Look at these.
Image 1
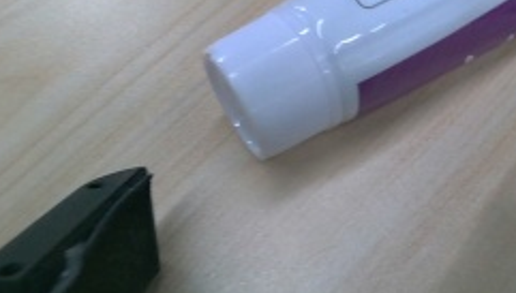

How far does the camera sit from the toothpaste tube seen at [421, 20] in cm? The depth is 10 centimeters.
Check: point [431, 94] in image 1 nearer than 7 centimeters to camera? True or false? false
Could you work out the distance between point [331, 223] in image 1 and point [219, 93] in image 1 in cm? It's about 4 centimeters.
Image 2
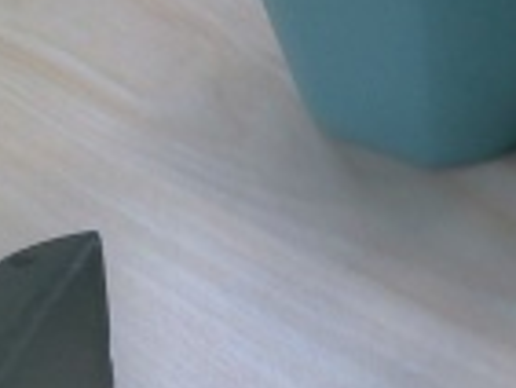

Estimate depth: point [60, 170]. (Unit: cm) Estimated at 22 centimeters.
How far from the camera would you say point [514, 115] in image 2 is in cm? About 17 centimeters.
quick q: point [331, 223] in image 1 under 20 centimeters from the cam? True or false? true
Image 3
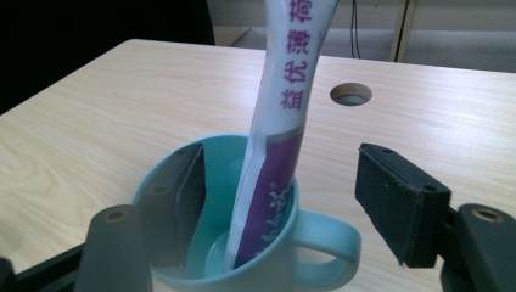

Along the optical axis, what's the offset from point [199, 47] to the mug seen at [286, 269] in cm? I'd say -39 centimeters.
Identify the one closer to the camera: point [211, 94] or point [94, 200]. Point [94, 200] is closest.
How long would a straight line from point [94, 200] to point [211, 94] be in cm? Looks like 20 centimeters.
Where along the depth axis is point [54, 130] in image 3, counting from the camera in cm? 41 centimeters or so.
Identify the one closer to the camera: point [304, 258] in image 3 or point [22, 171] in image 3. The closer one is point [304, 258] in image 3.
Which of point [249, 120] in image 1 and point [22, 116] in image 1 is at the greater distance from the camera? Point [22, 116] in image 1, by depth.
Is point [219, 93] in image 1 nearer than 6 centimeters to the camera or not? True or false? false
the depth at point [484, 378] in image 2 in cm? Its depth is about 15 centimeters.
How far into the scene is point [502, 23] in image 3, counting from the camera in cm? About 108 centimeters.
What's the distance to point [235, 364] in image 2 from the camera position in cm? The depth is 17 centimeters.
